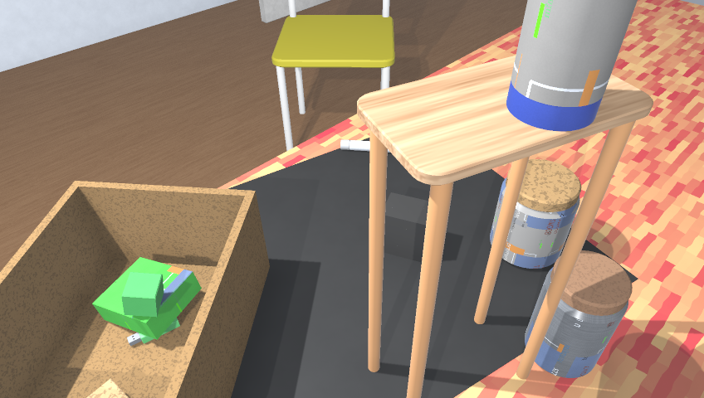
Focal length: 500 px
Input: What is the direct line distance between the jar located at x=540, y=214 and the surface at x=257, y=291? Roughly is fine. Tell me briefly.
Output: Close to 32cm.
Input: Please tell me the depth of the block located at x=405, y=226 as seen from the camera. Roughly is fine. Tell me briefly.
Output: Approximately 57cm.
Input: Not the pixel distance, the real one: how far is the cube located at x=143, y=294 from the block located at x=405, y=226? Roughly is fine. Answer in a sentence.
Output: My estimate is 28cm.
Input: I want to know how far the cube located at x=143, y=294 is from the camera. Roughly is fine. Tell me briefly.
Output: Depth: 48cm.
